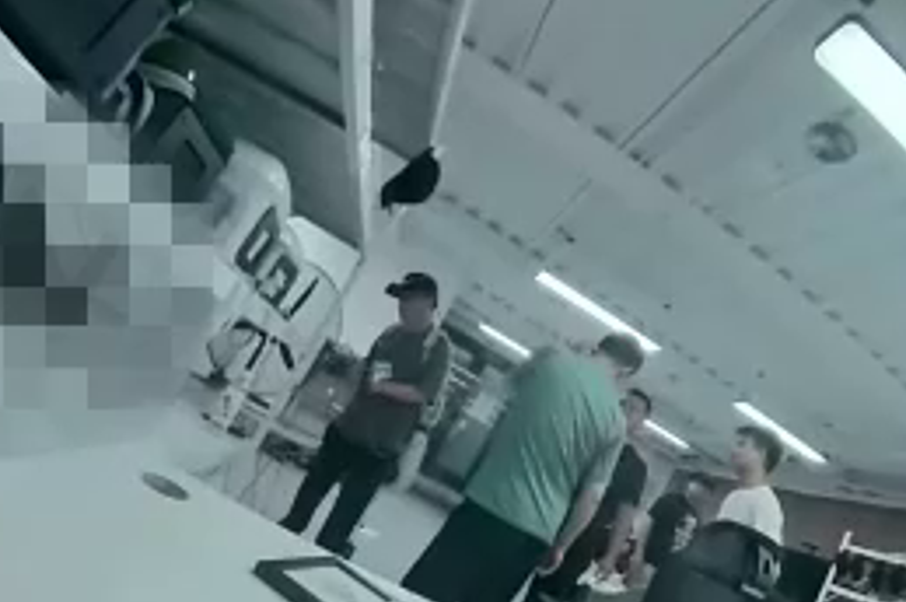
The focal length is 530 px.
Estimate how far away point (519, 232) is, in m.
4.60
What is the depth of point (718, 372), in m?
5.01
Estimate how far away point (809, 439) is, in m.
4.64
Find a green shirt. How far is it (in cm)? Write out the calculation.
Position in the image: (554, 442)
Edges: (516, 527), (594, 359)
Span in the image = sqrt((594 - 516)^2 + (527 - 359)^2) = 185 px
Physical span ≈ 64.3 cm
Depth = focal length * physical span / span in the image = 530 * 64.3 / 185 = 184.2 cm
